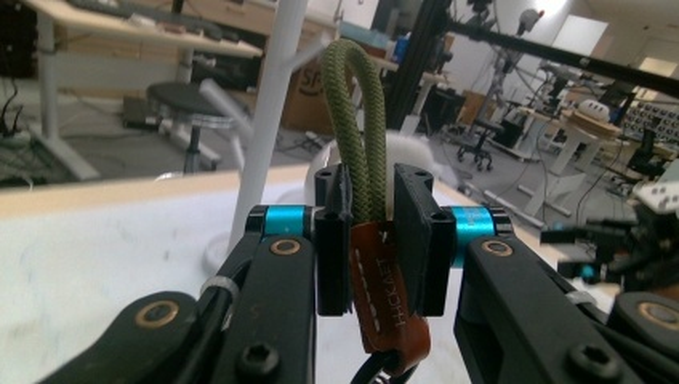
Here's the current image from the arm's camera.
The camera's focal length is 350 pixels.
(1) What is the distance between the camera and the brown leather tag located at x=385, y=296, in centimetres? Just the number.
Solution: 10
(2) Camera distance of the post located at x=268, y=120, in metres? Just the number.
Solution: 0.26
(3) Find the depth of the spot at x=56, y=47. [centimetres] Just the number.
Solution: 138
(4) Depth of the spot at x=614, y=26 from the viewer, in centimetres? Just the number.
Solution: 368
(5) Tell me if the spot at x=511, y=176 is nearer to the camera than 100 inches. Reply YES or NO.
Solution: NO
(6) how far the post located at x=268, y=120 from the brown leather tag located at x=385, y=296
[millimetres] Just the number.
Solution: 191
